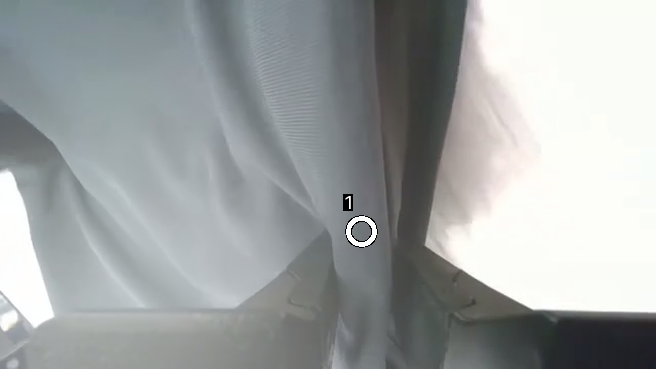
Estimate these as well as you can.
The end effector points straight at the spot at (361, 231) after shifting 2 millimetres to the left and 15 millimetres up.
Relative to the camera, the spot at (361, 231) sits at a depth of 85 millimetres.
